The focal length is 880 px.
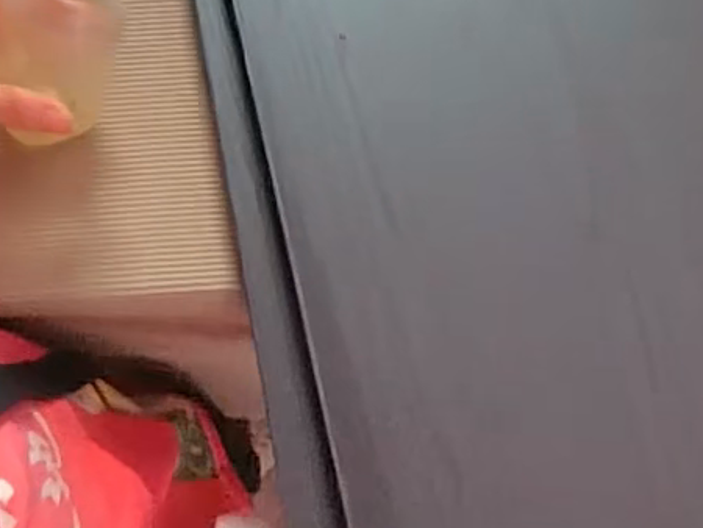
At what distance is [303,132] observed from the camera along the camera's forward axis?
1.743 feet

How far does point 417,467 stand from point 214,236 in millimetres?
180

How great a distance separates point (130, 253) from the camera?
517mm

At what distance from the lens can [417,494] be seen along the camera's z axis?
499 mm

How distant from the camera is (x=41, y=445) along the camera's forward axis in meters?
0.447

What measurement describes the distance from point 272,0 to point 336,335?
21.3 centimetres

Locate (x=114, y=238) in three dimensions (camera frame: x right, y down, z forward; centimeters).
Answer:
(-14.2, -1.6, 51.7)

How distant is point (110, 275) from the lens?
512 millimetres

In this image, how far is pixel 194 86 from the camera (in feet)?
1.790

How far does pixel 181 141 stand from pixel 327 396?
17.9 centimetres

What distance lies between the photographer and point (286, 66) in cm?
53.8

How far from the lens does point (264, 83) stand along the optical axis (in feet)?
1.749

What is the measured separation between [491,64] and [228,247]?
206 mm

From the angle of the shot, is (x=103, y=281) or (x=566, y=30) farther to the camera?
(x=566, y=30)

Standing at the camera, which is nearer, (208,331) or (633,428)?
(633,428)

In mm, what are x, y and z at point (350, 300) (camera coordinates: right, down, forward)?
(-2, 21, 519)

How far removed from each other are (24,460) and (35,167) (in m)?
0.177

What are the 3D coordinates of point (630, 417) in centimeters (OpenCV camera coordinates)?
(15.6, 8.7, 51.6)

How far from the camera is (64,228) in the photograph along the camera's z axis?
1.677ft

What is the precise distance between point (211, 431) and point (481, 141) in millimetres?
407
